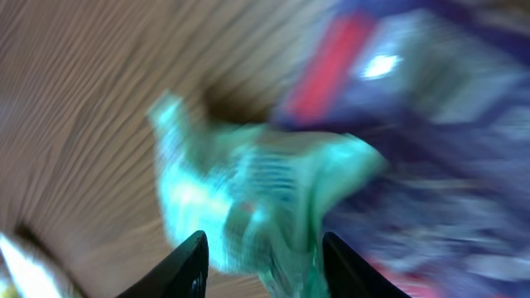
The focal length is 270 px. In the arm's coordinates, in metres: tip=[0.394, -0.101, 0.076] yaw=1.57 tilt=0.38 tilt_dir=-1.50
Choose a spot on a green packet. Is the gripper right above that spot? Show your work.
Green packet: at (252, 181)
Spot straight below the gripper: (300, 174)
Offset right in the picture ≈ -0.024 m
Offset up in the picture ≈ -0.007 m
Picture right, in the arm's axes = (cos(yaw), sin(yaw)) = (cos(1.57), sin(1.57)) = (0.001, 1.000)
Picture up, in the arm's axes = (-sin(yaw), cos(yaw)) = (-1.000, 0.001)
Move = offset right · picture right + offset up · picture up = -0.024 · (0.001, 1.000) + (-0.007) · (-1.000, 0.001) = (0.007, -0.024) m
Target = tip + move = (0.394, -0.101) + (0.007, -0.024) = (0.401, -0.125) m
Length of the move = √(0.007² + (-0.024)²) = 0.025 m
Lined up (within 0.02 m)? 0.025 ≥ 0.02, so no
